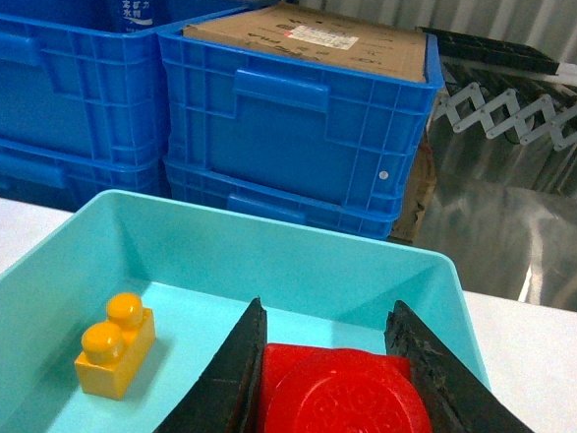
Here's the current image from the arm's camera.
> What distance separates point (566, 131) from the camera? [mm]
1233 mm.
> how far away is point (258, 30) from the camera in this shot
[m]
0.544 m.
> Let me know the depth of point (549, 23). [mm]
1577 mm.
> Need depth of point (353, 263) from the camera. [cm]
34.8 cm.
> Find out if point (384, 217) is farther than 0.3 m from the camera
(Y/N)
Y.
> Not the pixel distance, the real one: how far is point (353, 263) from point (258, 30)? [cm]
37.0 cm.
